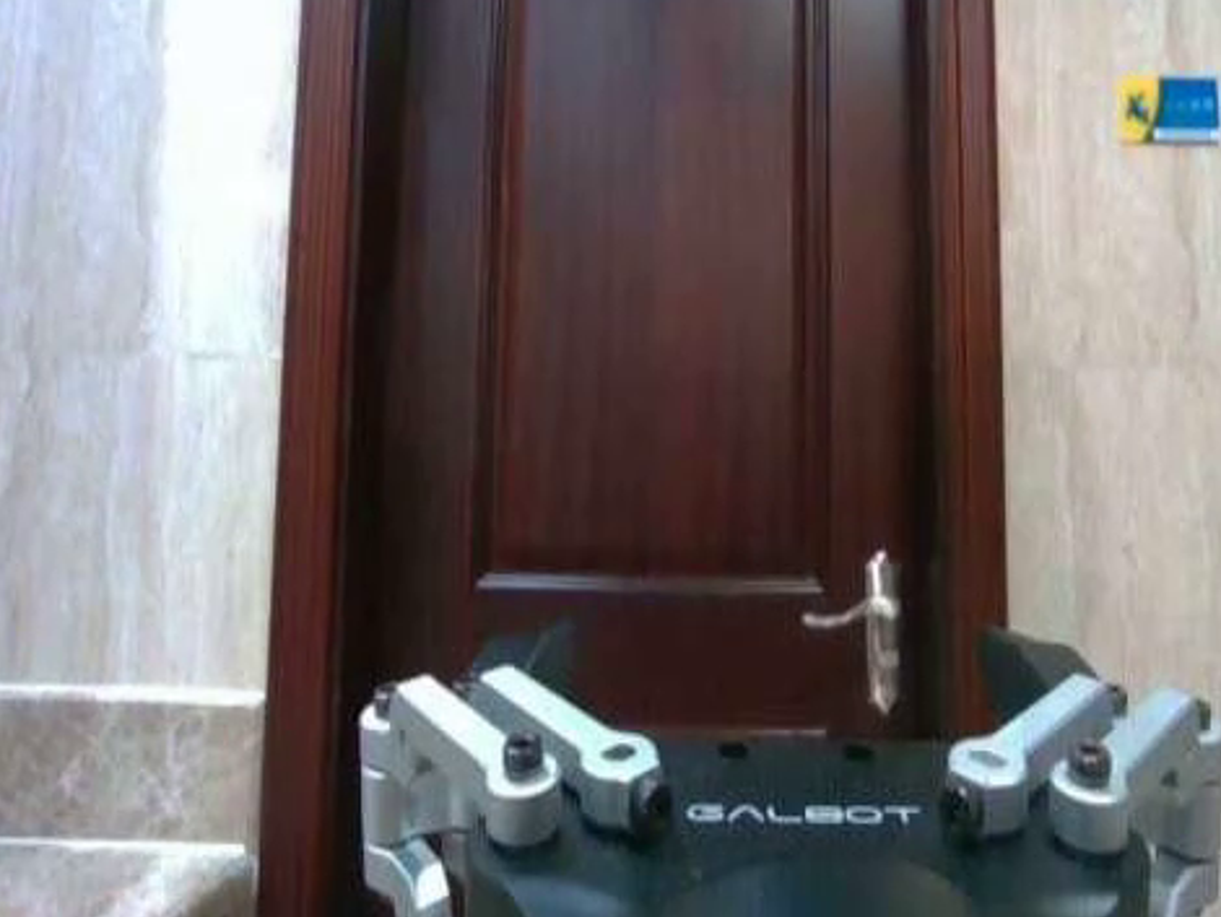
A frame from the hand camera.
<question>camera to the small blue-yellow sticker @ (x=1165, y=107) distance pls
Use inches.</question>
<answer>Around 39.7 inches.</answer>
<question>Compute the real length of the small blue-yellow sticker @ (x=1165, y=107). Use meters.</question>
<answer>About 0.119 meters, I think.</answer>
